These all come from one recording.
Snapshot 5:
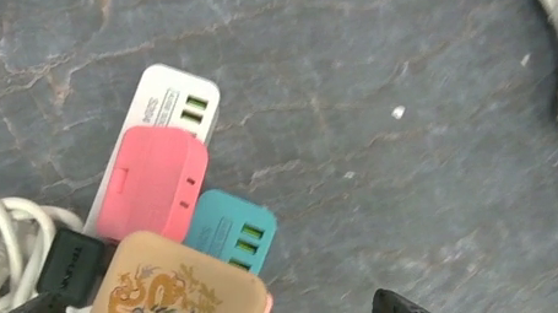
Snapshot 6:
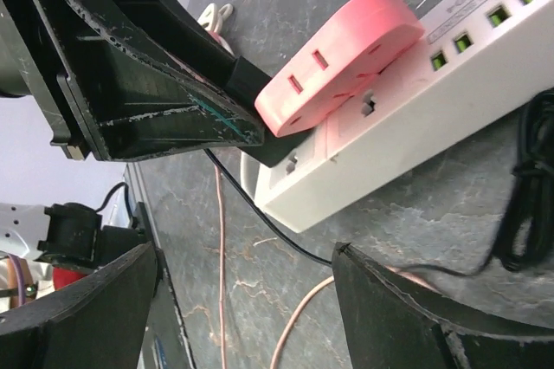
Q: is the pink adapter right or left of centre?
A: right
